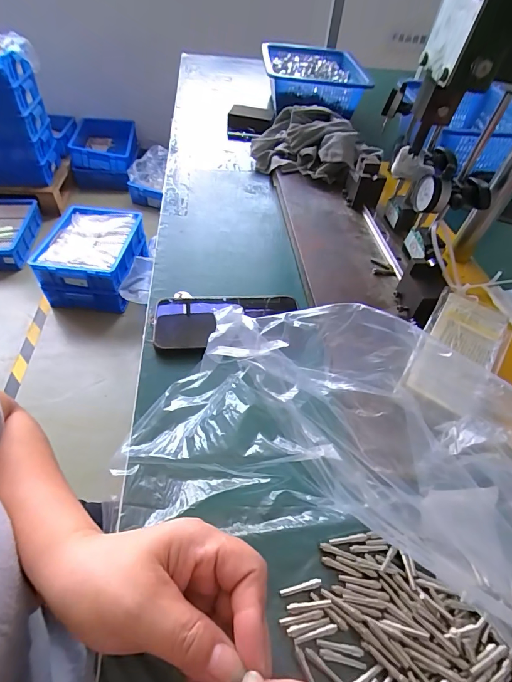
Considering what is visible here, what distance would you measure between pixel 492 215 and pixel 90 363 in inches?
48.59

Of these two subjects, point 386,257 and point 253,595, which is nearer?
point 253,595

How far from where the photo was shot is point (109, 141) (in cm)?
236.2

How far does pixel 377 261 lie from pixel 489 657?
39.1cm

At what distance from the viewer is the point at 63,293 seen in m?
1.400

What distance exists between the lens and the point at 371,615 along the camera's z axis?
0.786ft

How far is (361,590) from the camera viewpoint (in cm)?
24.9

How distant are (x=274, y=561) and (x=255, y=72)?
4.248 feet

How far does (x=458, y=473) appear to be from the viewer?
27.6 cm

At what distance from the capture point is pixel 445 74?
30.6 centimetres

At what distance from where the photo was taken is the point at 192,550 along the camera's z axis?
0.197 meters

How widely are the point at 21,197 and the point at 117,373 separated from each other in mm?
1171

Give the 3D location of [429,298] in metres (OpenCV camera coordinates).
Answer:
(0.182, -0.044, 0.378)

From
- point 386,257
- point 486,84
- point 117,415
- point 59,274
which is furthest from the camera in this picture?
point 59,274

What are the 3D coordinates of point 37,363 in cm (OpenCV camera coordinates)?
(-75.9, 7.7, 125.4)

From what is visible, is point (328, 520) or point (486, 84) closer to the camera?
point (328, 520)

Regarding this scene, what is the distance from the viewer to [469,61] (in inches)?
11.59

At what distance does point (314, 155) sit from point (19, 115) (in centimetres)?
181.0

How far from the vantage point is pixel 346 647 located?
0.751 feet

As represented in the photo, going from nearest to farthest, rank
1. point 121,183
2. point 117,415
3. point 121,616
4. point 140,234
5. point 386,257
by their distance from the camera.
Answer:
point 121,616, point 386,257, point 117,415, point 140,234, point 121,183

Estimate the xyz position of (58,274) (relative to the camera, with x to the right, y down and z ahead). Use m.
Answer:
(-0.727, -0.244, 1.330)

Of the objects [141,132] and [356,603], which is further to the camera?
[141,132]

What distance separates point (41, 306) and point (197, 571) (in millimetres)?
1507
